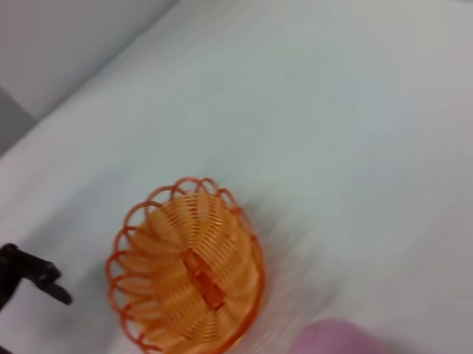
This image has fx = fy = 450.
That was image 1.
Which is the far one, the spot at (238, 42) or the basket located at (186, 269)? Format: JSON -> {"value": "spot at (238, 42)"}
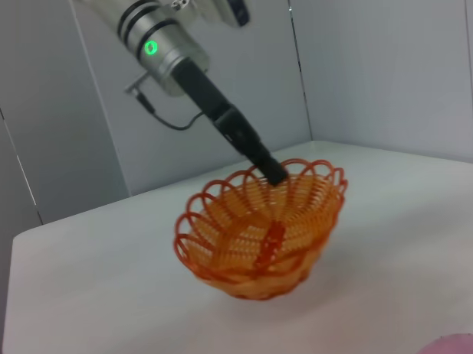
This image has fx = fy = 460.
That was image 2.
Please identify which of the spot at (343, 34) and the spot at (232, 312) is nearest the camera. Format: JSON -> {"value": "spot at (232, 312)"}
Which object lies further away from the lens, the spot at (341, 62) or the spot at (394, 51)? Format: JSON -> {"value": "spot at (341, 62)"}
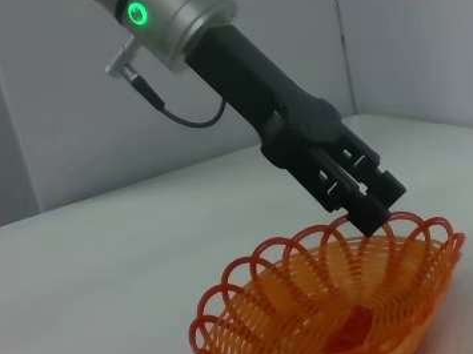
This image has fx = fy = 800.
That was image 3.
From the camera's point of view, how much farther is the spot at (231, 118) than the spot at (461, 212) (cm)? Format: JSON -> {"value_cm": 36}
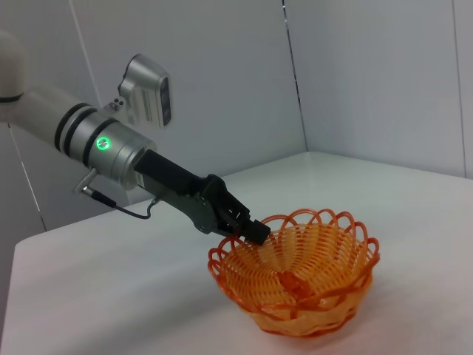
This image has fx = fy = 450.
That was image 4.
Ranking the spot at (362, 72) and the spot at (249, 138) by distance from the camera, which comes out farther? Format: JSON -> {"value": "spot at (249, 138)"}
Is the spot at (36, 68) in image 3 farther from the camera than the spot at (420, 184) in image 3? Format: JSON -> {"value": true}
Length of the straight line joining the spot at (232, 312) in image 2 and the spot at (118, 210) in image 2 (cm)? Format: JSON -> {"value_cm": 43}
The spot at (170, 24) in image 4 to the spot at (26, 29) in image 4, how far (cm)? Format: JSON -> {"value_cm": 36}
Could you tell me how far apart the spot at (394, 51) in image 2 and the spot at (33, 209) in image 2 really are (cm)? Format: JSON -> {"value_cm": 91}
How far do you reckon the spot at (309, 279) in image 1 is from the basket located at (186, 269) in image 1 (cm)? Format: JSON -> {"value_cm": 11}
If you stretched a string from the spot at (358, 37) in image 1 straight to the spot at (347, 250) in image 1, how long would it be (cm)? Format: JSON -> {"value_cm": 27}
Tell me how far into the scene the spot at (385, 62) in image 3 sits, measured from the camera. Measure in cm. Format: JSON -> {"value_cm": 91}
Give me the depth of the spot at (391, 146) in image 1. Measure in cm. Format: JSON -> {"value_cm": 37}
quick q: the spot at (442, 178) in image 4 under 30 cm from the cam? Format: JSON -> {"value": false}
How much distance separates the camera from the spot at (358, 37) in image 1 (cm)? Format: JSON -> {"value_cm": 50}
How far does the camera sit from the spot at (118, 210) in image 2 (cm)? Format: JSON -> {"value_cm": 78}
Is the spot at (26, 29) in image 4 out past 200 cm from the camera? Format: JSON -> {"value": false}
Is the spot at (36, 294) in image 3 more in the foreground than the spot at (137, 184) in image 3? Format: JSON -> {"value": true}
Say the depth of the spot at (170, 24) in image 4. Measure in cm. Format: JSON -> {"value_cm": 83}
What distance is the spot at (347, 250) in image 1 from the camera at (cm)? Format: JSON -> {"value_cm": 33}
